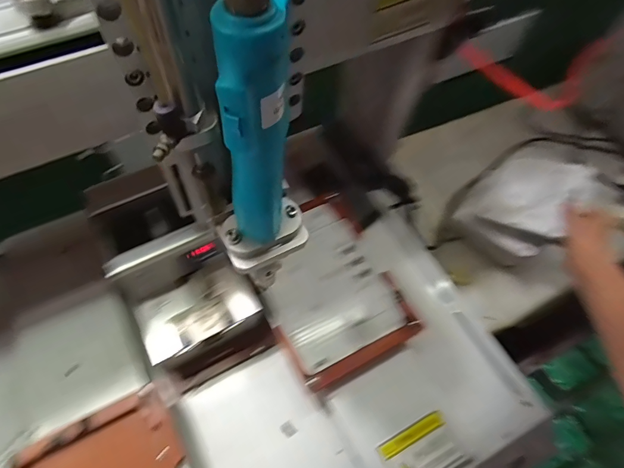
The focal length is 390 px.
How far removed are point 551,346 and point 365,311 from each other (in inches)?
23.15

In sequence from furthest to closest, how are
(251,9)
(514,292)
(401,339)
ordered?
1. (514,292)
2. (401,339)
3. (251,9)

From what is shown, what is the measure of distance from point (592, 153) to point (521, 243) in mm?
348

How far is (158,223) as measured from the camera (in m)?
0.42

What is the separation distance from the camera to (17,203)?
0.78 metres

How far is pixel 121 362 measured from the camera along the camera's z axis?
17.96 inches

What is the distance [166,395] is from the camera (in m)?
0.45

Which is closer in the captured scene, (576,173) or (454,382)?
(454,382)

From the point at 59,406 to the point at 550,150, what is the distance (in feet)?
3.24

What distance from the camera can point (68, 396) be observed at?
0.43 metres

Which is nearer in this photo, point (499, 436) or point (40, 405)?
point (40, 405)

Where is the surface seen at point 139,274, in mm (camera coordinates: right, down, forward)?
(-187, 44, 406)

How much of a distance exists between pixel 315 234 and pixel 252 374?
0.20 metres

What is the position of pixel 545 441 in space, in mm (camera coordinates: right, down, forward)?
(275, 246, 485)

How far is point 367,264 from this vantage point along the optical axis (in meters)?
0.50

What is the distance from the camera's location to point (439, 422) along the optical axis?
1.488 ft

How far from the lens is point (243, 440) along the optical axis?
46.9 centimetres

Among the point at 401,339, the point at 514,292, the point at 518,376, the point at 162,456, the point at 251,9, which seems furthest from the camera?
the point at 514,292

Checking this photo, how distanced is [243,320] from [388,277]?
0.19 m

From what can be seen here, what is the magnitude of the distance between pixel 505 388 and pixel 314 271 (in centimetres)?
28.2

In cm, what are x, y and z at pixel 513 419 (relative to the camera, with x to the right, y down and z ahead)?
(24.4, 22.6, 49.5)

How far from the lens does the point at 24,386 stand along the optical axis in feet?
1.44
